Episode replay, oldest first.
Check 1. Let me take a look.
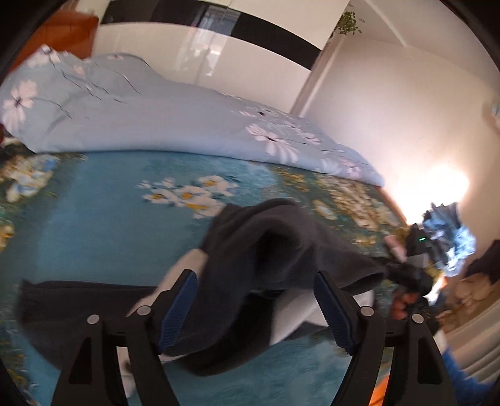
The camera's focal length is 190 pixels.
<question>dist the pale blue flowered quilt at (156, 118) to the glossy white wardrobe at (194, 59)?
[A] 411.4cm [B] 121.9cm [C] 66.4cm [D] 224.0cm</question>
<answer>B</answer>
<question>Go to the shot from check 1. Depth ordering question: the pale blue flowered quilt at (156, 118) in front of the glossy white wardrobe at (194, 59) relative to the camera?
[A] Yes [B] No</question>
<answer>A</answer>
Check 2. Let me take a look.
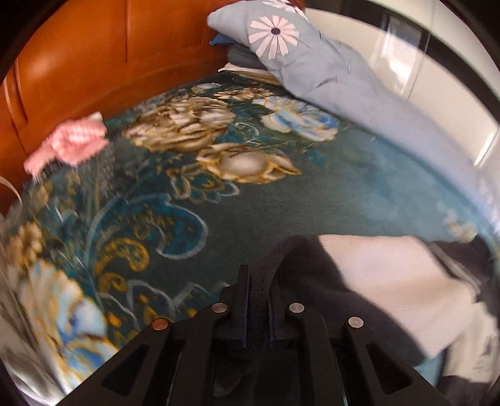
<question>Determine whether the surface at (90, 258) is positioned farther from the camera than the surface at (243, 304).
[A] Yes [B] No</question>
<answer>A</answer>
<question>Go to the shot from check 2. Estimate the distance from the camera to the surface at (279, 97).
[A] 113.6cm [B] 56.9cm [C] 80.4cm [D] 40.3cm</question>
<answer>D</answer>
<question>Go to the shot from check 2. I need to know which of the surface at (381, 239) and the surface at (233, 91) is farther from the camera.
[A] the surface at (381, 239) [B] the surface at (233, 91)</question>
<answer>B</answer>
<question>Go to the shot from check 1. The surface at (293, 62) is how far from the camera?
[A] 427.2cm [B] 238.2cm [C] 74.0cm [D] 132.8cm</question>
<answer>D</answer>
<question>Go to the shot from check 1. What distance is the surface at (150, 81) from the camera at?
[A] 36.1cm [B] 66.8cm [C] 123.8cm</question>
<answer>B</answer>
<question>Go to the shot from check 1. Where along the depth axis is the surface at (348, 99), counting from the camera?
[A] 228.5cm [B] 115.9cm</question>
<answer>A</answer>
